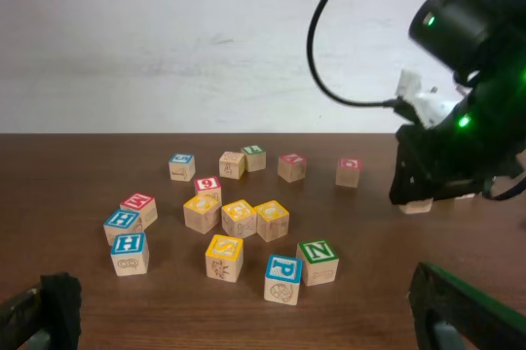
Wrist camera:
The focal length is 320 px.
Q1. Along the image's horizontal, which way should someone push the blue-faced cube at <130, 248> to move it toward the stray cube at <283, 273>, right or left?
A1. Right.

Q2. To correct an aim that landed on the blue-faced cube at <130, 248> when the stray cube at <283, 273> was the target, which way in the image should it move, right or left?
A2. Right.

